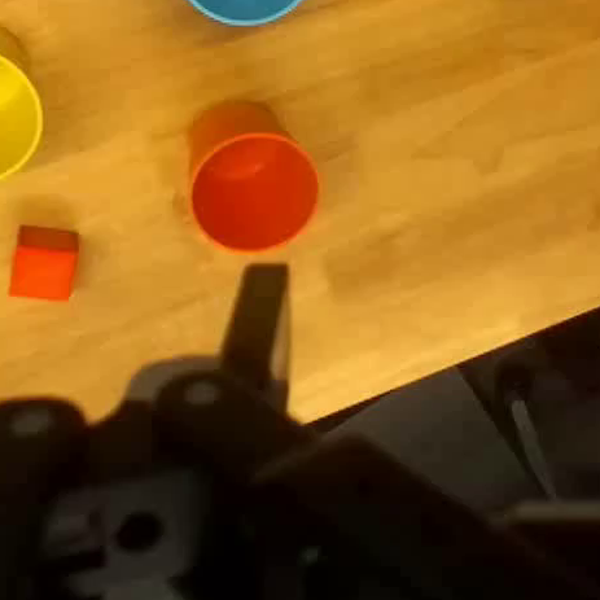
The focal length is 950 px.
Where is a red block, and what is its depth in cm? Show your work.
Pixel: (44, 252)
Edges: (40, 298), (49, 228)
Size in pixels = sqrt((49 - 40)^2 + (298 - 228)^2) = 71 px
True size ≈ 4.4 cm
Distance = focal length * true size / size in pixels = 950 * 4.4 / 71 = 58.9 cm
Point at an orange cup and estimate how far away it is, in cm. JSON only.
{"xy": [252, 178], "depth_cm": 62.6}
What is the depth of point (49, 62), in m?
0.57
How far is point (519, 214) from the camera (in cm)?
70.5
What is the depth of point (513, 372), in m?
1.65
